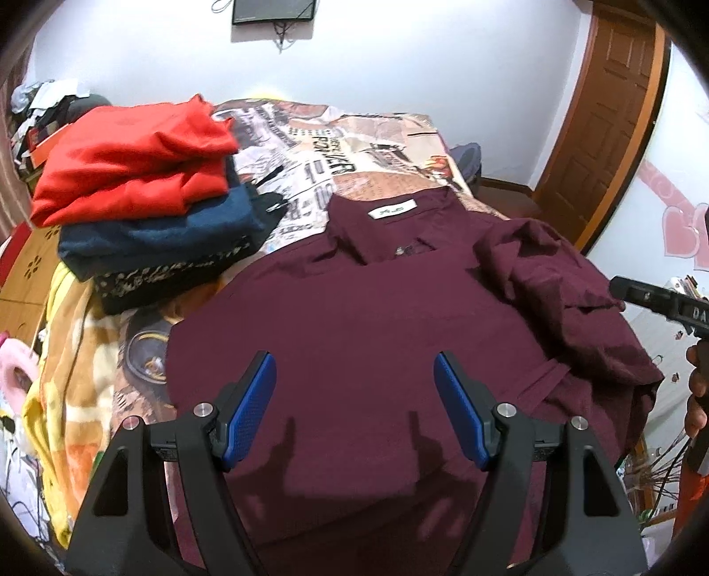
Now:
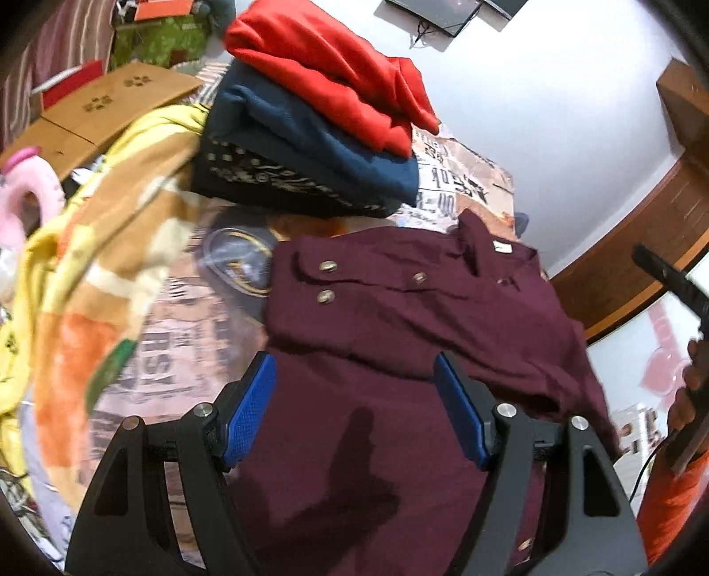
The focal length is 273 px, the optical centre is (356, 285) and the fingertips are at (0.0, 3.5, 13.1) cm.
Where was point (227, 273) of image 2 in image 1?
[146, 373]
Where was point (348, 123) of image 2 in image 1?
[143, 212]
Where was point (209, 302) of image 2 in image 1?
[140, 402]
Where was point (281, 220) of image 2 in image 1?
[172, 306]
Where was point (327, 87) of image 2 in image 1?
[109, 198]
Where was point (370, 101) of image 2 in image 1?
[157, 173]
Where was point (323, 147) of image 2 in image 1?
[138, 243]
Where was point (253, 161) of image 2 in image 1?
[119, 276]
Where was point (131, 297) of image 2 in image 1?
[99, 418]
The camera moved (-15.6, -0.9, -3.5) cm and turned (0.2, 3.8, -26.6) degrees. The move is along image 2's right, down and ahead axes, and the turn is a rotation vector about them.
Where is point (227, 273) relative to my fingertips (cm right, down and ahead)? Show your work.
Match in image 1: (146, 373)
Lens distortion: too large to triangulate
Depth ≈ 25.7 cm
Right of the camera ≈ -13.2 cm
Down from the camera ≈ -1.2 cm
From the fingertips = (right, down, depth) - fingertips = (-13.2, -1.2, 25.7) - (0.0, 3.5, 13.1) = (-13.2, -4.7, 12.6) cm
Between the fingers? no
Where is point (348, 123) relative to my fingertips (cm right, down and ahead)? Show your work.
Match in image 1: (143, 212)
Lens distortion: too large to triangulate
Depth ≈ 21.6 cm
Right of the camera ≈ -0.7 cm
Down from the camera ≈ -14.7 cm
From the fingertips = (right, down, depth) - fingertips = (-0.7, -14.7, 21.6) - (0.0, 3.5, 13.1) = (-0.7, -18.2, 8.5) cm
Between the fingers? no
